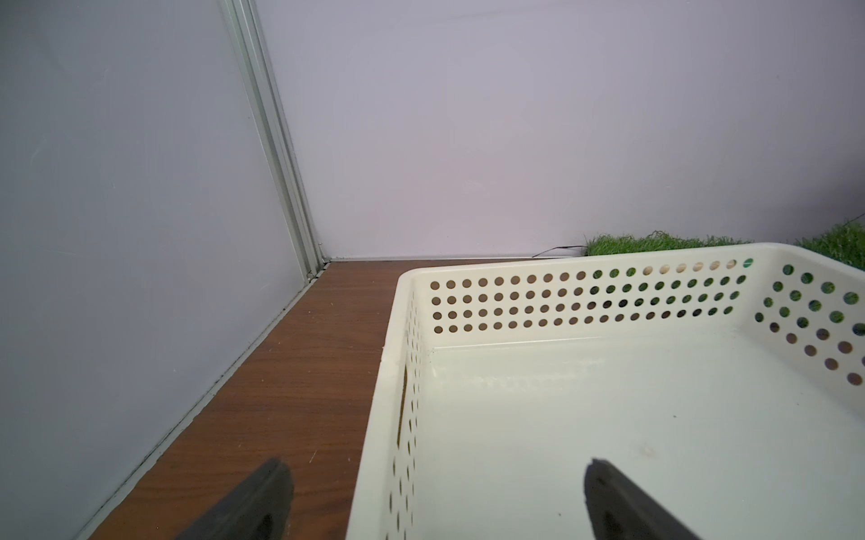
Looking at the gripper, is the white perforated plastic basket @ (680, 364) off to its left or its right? right
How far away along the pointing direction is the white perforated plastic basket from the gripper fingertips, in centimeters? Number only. 14.9
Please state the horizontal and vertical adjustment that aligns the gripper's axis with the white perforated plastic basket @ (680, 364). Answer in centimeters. 21.7 right and 8.3 down
